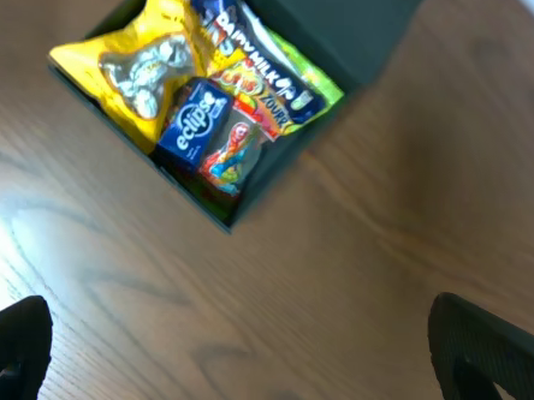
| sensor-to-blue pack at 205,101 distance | 350 millimetres |
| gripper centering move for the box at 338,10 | 95 millimetres right, then 67 millimetres up |
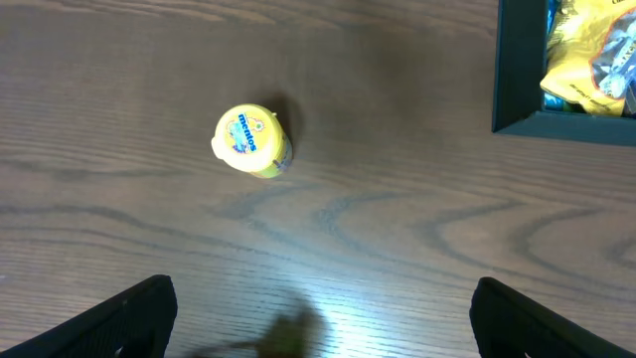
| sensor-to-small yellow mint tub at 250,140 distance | 263 millimetres |
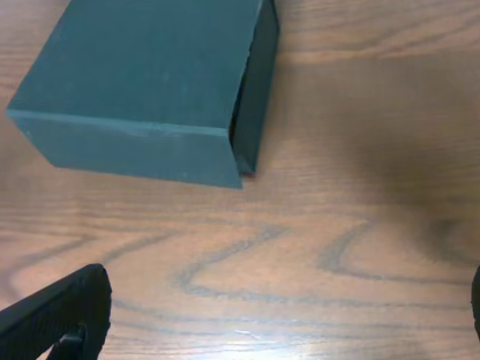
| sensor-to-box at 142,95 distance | 313 millimetres |
